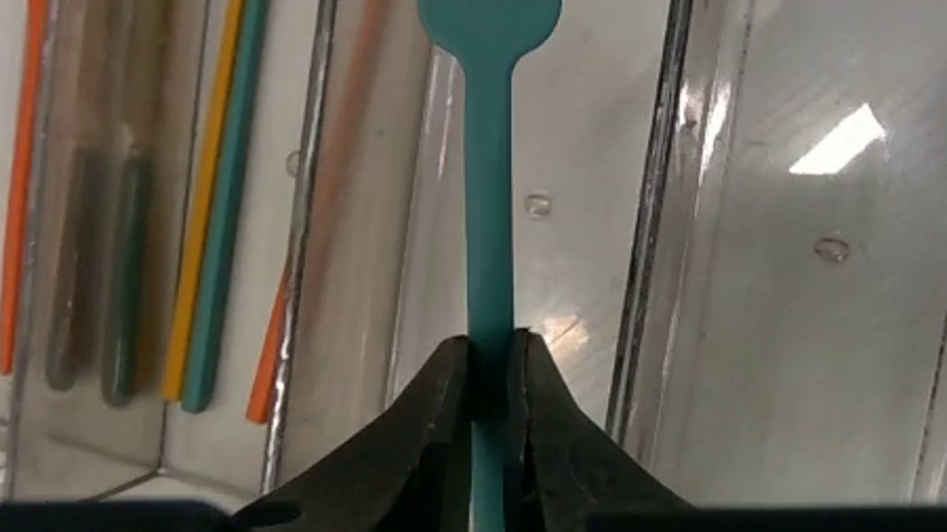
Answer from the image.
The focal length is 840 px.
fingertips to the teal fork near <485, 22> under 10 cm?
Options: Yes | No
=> Yes
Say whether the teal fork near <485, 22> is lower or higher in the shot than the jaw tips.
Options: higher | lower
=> higher
